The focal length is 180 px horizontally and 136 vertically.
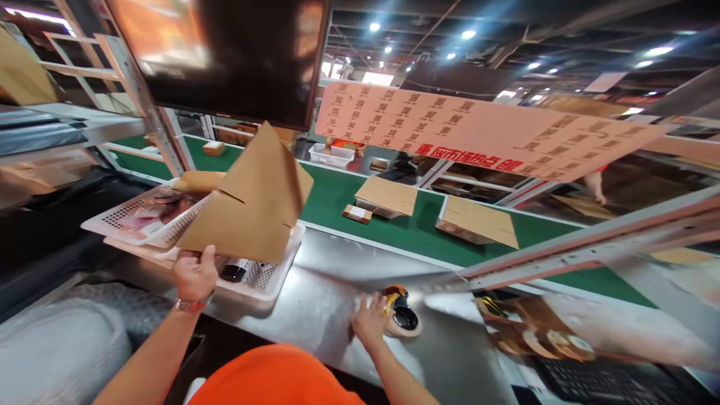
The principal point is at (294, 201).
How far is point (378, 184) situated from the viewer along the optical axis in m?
1.268

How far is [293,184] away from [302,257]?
49.6 cm

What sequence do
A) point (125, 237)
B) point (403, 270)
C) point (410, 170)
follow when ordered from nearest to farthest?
point (125, 237), point (403, 270), point (410, 170)

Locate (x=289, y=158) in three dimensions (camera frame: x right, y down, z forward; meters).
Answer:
(-0.016, -0.168, 0.527)

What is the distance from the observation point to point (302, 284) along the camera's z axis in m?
0.725

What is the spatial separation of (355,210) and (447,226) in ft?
1.878

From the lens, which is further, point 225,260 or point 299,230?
point 299,230

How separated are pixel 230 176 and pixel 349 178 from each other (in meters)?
1.122

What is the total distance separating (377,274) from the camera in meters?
0.821

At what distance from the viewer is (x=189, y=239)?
1.034 ft

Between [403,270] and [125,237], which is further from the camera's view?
[403,270]

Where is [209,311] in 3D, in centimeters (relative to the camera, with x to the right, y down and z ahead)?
(-29.9, 51.0, 61.6)

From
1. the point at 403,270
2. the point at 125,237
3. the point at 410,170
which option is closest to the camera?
the point at 125,237

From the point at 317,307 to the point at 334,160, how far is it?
4.727 ft

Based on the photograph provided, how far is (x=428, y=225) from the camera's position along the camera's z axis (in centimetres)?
116.1

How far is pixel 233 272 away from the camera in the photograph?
0.665 meters

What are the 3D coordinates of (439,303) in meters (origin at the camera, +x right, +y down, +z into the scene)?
(0.609, 0.571, 0.744)

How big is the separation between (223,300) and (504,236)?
1.478m

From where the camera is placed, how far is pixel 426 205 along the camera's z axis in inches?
51.92

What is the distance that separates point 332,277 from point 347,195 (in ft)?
2.460

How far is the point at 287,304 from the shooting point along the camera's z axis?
25.34 inches

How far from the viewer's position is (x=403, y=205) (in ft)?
3.528
